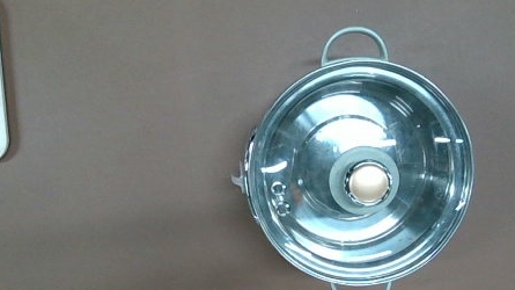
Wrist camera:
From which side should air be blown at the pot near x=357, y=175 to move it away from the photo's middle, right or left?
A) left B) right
A
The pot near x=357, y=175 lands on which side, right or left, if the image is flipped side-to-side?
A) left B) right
A
